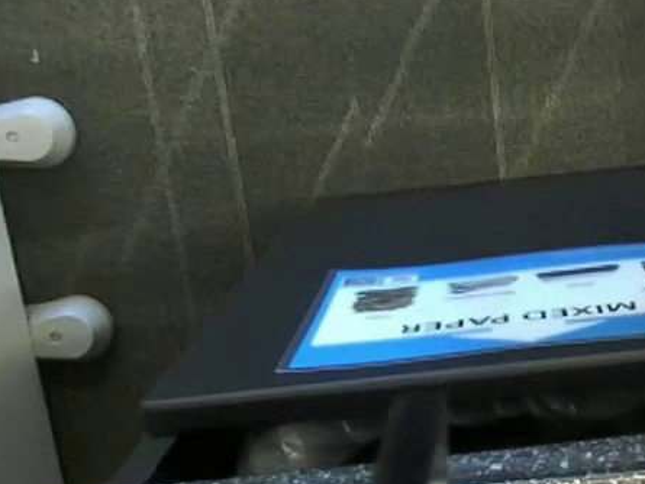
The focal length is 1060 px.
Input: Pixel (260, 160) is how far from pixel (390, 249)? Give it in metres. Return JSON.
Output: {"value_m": 0.397}
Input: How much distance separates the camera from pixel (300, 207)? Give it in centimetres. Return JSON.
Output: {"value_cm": 127.5}
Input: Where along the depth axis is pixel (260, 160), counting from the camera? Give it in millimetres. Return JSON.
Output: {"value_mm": 1268}
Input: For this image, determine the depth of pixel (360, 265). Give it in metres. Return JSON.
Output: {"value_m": 0.859}
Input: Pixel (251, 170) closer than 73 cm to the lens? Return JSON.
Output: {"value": false}
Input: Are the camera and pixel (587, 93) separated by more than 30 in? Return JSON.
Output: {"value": true}
